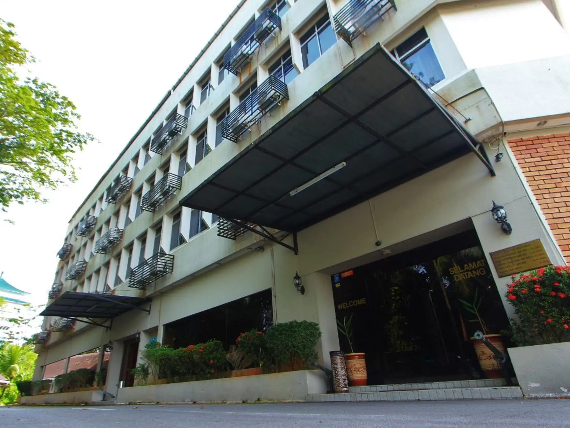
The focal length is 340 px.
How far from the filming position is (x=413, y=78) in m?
4.97

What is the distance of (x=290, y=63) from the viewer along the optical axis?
11507 millimetres

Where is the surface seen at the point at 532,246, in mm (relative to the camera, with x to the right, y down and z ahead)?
(3765, 495, 5417)

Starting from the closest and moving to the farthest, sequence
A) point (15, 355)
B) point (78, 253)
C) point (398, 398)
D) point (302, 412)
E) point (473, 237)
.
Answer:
1. point (302, 412)
2. point (398, 398)
3. point (473, 237)
4. point (78, 253)
5. point (15, 355)

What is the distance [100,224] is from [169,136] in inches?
375

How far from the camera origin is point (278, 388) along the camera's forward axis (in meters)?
7.08

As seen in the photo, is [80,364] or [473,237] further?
[80,364]

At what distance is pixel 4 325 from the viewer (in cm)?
3251

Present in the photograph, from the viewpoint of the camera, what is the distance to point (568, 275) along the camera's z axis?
444cm

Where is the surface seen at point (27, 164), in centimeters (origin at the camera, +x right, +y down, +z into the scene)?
(-1025, -199, 1285)

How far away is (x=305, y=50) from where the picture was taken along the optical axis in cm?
1103

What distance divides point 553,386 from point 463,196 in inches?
124

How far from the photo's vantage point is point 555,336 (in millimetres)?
4610

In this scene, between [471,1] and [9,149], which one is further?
[9,149]

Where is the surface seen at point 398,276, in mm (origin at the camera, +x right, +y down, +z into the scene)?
(2486, 1383, 7704)

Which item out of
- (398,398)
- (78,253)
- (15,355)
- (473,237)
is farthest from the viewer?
(15,355)

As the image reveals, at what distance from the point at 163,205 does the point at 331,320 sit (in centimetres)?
973

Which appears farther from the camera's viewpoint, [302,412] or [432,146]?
[432,146]

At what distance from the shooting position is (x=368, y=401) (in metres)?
5.86

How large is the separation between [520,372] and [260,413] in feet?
11.3

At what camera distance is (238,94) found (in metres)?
13.1

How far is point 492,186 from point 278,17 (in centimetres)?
970

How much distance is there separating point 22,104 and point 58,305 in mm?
8091
